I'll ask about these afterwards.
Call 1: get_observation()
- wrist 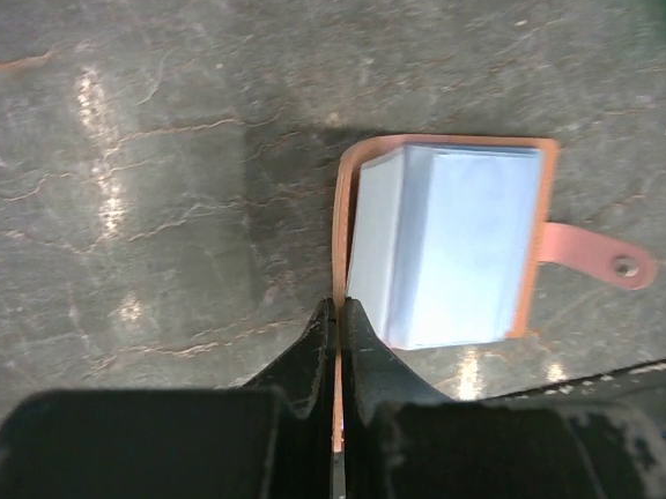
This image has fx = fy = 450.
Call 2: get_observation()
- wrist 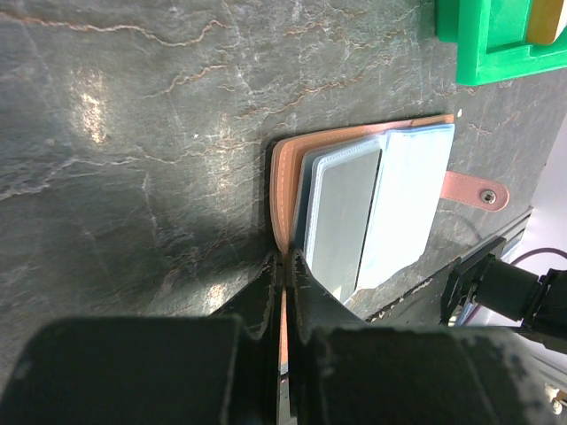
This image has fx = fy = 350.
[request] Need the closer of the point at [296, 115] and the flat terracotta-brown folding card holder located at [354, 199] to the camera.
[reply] The point at [296, 115], I think.
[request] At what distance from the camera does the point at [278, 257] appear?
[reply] 5.3 in, roughly.
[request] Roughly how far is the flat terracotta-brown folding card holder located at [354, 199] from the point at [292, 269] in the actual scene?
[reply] Around 2.4 in.
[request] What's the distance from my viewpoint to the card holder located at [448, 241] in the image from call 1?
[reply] The camera is 7.1 in from the card holder located at [448, 241] in the image from call 1.
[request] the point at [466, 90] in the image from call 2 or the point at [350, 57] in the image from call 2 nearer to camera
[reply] The point at [350, 57] in the image from call 2 is closer.
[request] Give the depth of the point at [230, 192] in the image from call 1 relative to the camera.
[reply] That's 7.2 in.
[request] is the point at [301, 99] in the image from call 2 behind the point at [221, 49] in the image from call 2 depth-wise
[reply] Yes
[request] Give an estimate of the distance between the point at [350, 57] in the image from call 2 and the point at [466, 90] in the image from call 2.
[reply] About 5.5 in, straight-line.
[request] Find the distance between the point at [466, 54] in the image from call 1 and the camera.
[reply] 7.5 in, roughly.
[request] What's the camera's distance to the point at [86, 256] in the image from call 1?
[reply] 6.9 in or so.
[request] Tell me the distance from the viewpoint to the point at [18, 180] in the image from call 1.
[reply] Its depth is about 6.4 in.
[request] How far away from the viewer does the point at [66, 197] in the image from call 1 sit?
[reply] It's about 6.6 in away.
